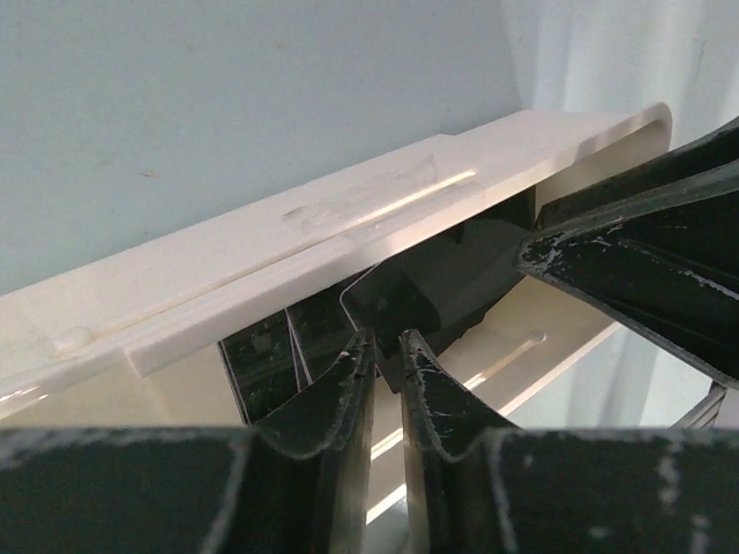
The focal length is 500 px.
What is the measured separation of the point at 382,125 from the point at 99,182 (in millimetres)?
96

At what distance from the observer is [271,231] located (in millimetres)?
139

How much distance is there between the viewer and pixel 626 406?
1.455ft

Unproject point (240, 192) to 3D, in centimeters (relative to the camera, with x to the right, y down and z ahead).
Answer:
(-4.1, -2.7, 16.1)

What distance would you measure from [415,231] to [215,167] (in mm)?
69

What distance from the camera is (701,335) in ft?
0.492

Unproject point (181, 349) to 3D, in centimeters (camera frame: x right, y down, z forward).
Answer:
(-3.7, 1.4, 10.1)

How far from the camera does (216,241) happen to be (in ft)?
0.461

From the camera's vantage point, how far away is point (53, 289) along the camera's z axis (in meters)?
0.131

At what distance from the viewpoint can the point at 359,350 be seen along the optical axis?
0.124 meters

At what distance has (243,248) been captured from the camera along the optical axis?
13.2 centimetres

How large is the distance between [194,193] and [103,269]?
3.4 cm

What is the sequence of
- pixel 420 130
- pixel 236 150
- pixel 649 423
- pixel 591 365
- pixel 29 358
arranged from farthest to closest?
pixel 649 423
pixel 591 365
pixel 420 130
pixel 236 150
pixel 29 358

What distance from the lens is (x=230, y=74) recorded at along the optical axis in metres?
0.147

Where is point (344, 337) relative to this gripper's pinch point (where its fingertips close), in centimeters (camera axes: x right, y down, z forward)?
(-1.4, 0.2, 2.3)

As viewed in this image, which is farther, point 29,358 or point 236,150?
point 236,150

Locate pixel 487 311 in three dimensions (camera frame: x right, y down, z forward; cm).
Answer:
(5.3, 1.5, 22.1)

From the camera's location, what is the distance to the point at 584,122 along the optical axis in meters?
0.176

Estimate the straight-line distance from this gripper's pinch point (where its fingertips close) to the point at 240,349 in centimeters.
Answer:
4.5

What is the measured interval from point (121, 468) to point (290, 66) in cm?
14.7

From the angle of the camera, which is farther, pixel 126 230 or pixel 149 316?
pixel 126 230

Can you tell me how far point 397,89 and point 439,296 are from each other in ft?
0.264

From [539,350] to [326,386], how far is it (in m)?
0.135

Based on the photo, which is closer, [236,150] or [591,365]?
[236,150]

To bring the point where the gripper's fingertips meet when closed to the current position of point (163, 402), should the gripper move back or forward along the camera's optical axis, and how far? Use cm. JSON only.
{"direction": "forward", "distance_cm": 2.1}

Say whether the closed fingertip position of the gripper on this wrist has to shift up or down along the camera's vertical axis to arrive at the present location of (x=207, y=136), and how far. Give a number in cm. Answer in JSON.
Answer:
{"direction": "up", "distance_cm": 6.1}

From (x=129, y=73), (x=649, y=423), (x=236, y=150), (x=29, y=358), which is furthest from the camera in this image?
(x=649, y=423)
